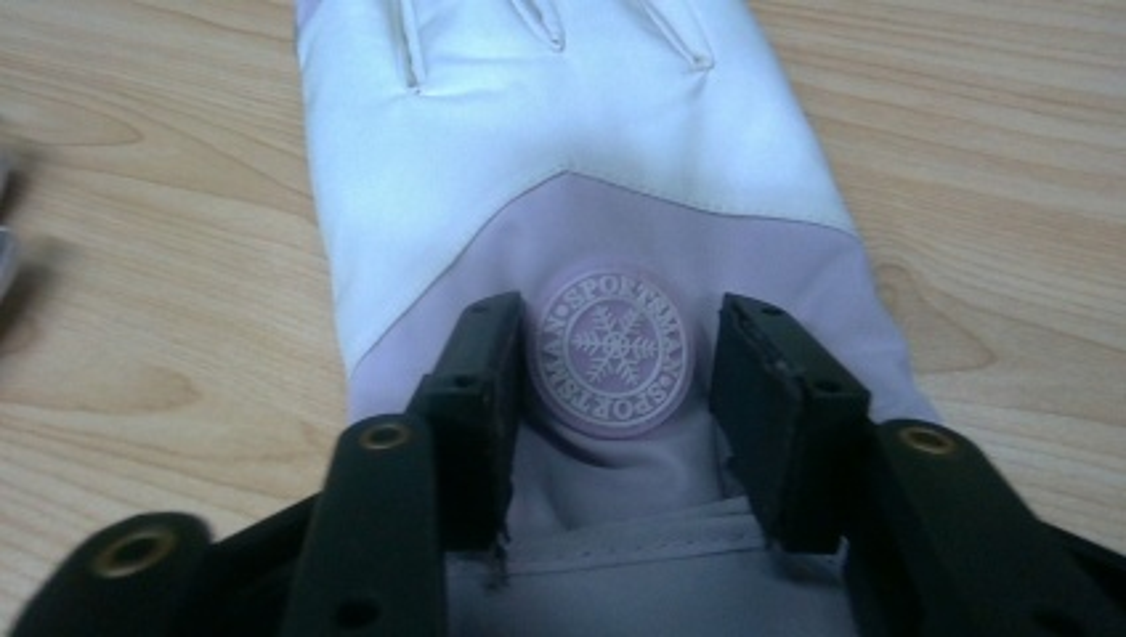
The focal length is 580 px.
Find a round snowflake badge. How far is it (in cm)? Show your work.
Position in the image: (612, 349)
Endpoints: (609, 272), (609, 436)
Size in pixels = 436 - 272 = 164 px
Actual size ≈ 2.7 cm
Depth = focal length × actual size / size in pixels = 580 × 2.7 / 164 = 9.5 cm
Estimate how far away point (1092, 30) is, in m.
0.156
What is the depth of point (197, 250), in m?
0.151
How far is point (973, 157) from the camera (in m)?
0.141
